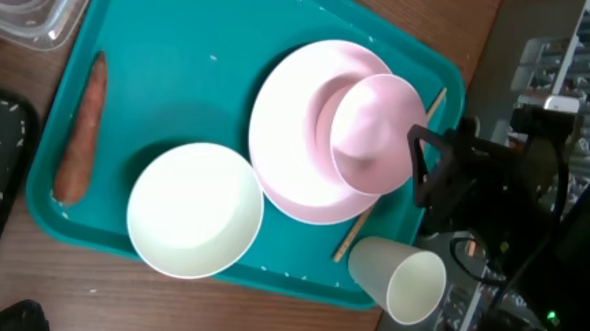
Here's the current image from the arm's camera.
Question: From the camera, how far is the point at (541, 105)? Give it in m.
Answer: The camera is 0.336 meters from the point at (541, 105).

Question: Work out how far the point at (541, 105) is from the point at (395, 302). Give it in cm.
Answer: Somewhere around 22.7 centimeters.

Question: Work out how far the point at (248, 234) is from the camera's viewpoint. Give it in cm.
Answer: I'd estimate 40.5 centimeters.

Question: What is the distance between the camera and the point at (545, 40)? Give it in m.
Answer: I'd estimate 0.510 meters.

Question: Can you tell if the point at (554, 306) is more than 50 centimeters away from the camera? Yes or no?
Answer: no

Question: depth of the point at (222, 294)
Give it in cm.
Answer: Depth: 45.5 centimeters.

